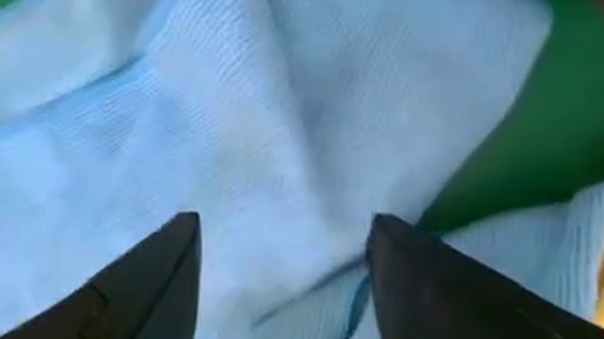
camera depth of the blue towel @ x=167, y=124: 21.3 centimetres
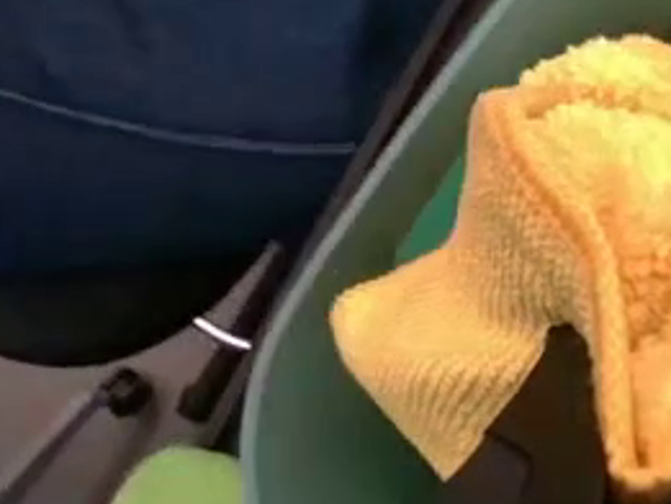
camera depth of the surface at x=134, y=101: 40.0 centimetres
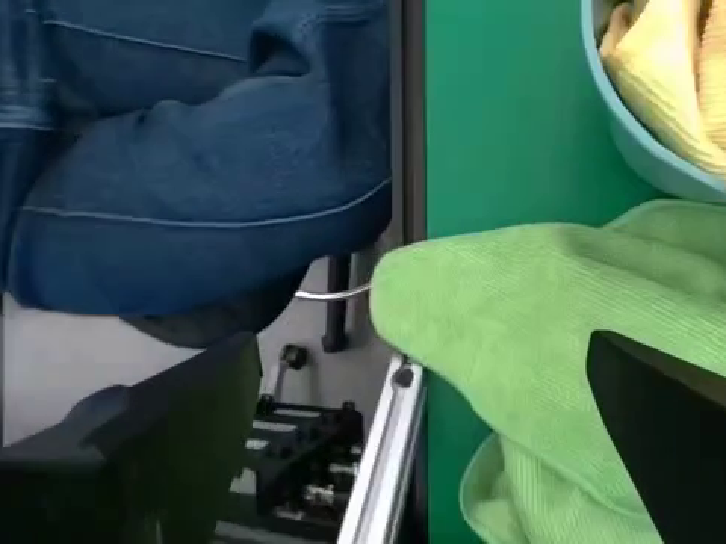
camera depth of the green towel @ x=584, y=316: 20.4 centimetres
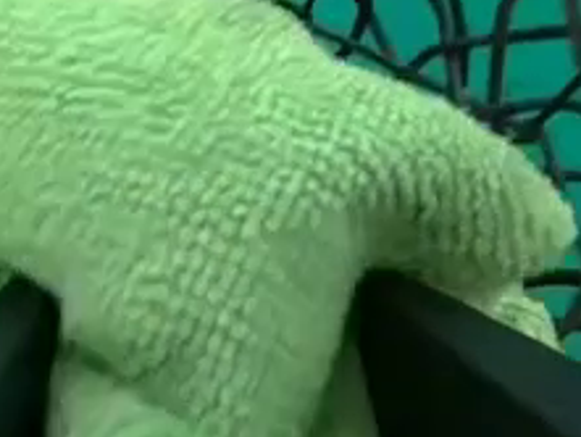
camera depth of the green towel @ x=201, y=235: 7.9 centimetres
